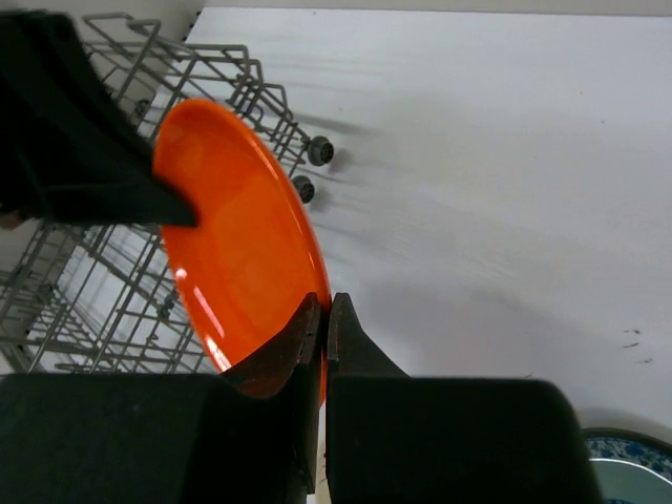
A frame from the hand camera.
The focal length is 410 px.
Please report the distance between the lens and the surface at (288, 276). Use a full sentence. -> The camera is separated from the surface at (288, 276) by 19.1 centimetres.
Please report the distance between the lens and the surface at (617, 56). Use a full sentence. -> The camera is separated from the surface at (617, 56) by 38.4 centimetres.
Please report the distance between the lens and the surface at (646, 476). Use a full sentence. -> The camera is separated from the surface at (646, 476) by 28.6 centimetres.
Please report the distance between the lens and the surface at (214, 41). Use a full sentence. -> The camera is separated from the surface at (214, 41) by 71.9 centimetres.
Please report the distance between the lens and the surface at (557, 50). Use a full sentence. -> The camera is separated from the surface at (557, 50) by 41.4 centimetres.
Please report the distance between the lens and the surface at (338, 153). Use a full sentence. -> The camera is separated from the surface at (338, 153) by 51.0 centimetres.
